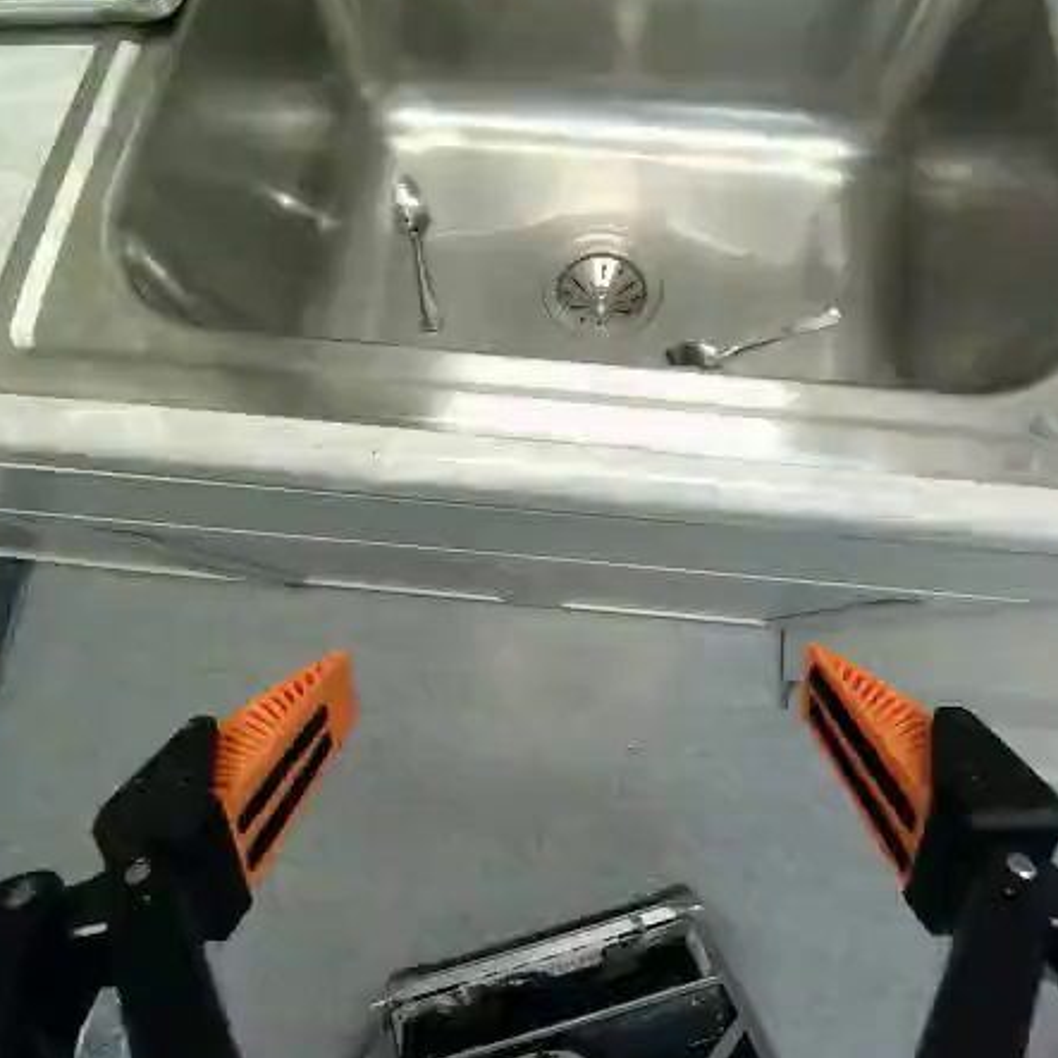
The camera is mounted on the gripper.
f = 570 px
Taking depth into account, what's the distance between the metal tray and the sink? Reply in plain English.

About 14.6 in.

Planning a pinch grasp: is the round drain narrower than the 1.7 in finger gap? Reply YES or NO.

NO

